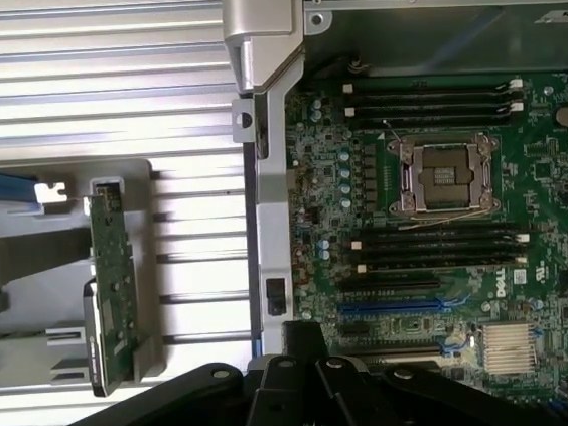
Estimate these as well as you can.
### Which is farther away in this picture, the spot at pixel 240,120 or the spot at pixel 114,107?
The spot at pixel 114,107

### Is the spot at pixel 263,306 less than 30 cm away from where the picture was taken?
Yes

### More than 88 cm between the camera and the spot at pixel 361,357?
No

